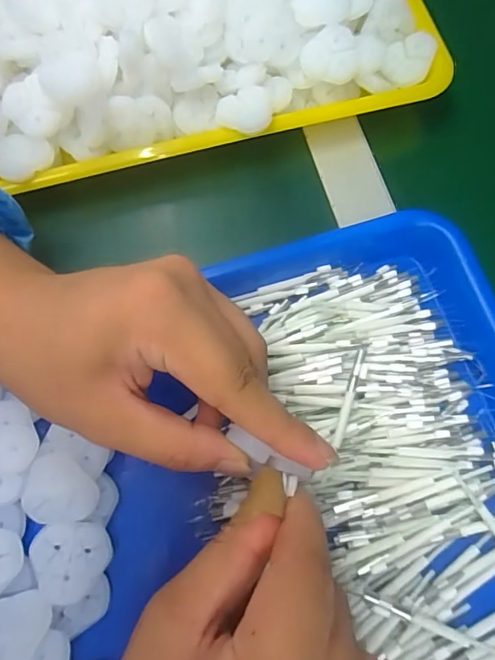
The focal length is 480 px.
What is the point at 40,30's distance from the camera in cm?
29.7

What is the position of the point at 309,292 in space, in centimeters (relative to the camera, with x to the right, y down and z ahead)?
(3.7, -2.5, 28.6)

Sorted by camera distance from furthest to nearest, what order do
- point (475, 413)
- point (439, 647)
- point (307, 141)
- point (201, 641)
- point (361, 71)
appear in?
point (307, 141) → point (361, 71) → point (475, 413) → point (439, 647) → point (201, 641)

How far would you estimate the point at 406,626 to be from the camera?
244mm

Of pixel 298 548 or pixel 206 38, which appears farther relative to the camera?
pixel 206 38

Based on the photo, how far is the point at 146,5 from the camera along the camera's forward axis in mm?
292

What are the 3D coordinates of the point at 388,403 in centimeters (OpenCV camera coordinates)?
(7.7, 3.8, 26.7)

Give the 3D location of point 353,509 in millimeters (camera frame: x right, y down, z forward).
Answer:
(54, 89, 254)

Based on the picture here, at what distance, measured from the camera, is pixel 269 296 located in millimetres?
290

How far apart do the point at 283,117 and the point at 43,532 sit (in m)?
0.280

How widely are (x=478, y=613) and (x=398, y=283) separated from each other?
0.173 m

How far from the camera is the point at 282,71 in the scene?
1.007ft

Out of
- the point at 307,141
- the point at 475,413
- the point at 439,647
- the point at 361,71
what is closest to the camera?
the point at 439,647

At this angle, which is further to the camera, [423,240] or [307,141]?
[307,141]

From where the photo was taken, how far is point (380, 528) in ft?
0.838

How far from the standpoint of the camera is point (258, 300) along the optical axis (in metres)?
0.289

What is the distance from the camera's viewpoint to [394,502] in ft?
0.835

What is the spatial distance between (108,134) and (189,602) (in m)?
0.269

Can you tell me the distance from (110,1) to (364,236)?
221 millimetres

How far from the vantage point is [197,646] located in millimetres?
164

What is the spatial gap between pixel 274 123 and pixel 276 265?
0.104m

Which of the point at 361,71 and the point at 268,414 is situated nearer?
the point at 268,414

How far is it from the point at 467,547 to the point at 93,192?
30.5 centimetres
